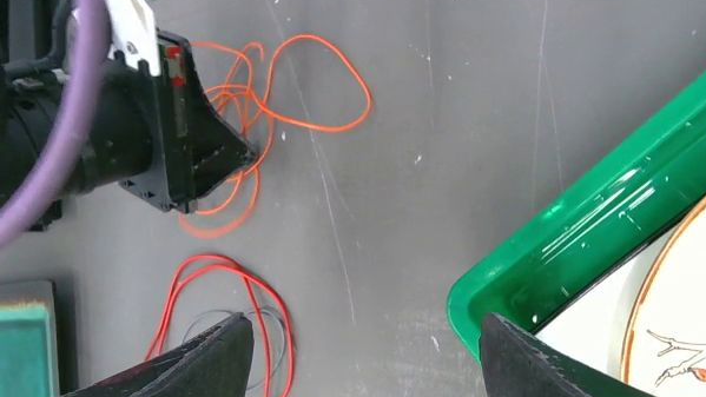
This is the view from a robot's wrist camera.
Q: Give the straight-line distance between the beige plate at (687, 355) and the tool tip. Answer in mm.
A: approx 166 mm
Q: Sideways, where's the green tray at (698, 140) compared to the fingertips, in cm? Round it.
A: Something like 16 cm to the right.
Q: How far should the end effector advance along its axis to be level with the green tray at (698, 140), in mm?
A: The green tray at (698, 140): 111 mm.
